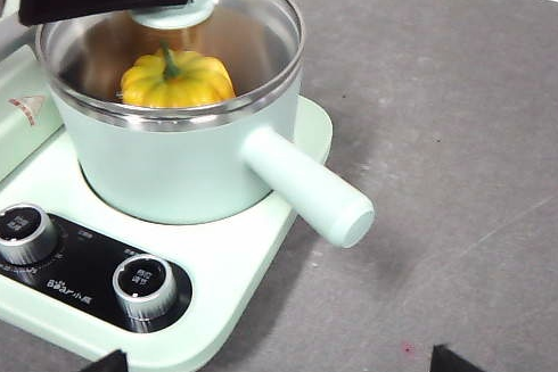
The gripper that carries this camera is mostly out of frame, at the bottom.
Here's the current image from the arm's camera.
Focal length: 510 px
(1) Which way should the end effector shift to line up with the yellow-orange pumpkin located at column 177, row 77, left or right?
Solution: Left
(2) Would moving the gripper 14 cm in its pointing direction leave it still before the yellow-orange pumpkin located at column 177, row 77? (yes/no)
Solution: Yes
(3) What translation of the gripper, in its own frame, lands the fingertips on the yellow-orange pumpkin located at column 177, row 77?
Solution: Left: 6.8 cm, up: 5.0 cm, forward: 25.7 cm
